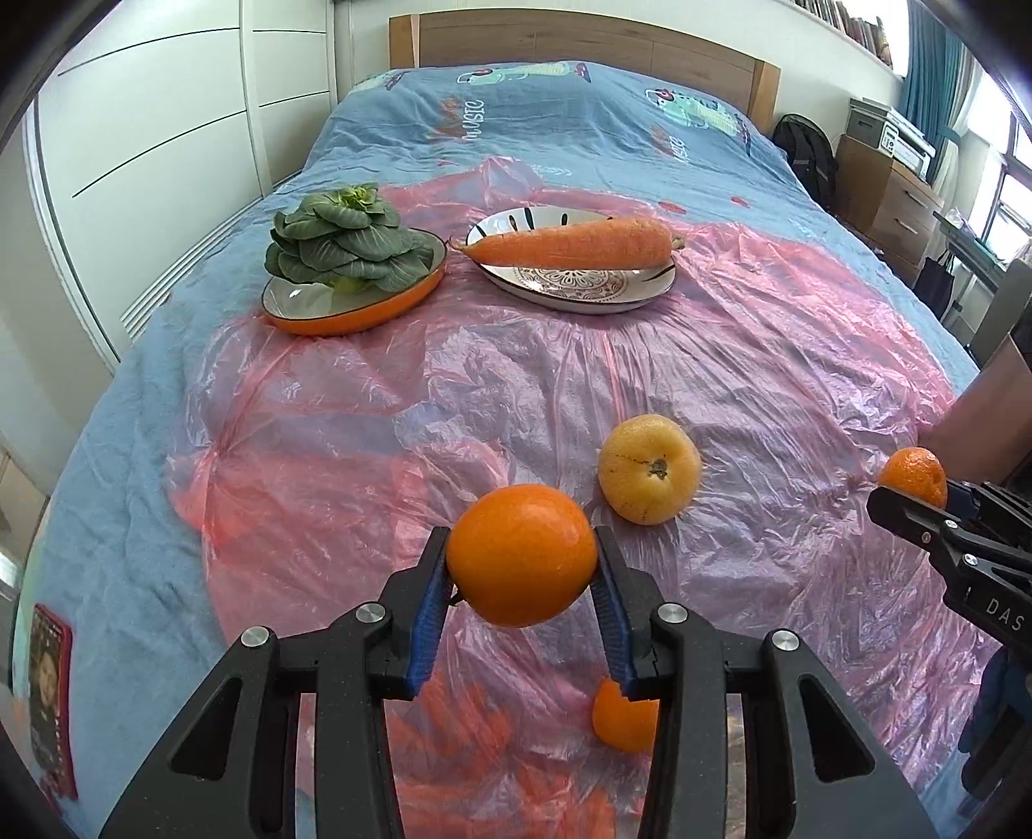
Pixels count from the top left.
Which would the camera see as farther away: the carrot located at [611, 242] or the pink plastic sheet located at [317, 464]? carrot
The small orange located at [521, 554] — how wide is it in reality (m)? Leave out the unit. 0.038
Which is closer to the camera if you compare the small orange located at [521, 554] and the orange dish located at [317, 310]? small orange
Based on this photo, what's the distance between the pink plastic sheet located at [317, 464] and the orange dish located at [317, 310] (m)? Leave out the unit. 0.157
